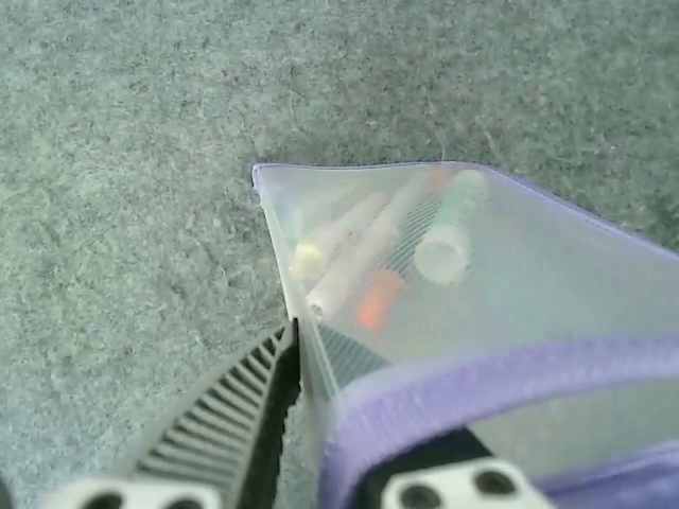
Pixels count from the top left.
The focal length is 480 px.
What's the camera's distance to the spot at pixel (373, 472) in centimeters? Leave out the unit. 8.2
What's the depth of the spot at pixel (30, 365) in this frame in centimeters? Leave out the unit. 27.0
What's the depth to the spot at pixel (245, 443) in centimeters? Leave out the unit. 8.6
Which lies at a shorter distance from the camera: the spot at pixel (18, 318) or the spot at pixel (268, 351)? spot at pixel (268, 351)
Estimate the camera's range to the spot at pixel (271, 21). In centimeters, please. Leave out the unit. 27.7
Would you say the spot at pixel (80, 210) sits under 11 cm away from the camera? No
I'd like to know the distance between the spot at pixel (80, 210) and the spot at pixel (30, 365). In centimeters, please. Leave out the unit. 9.1
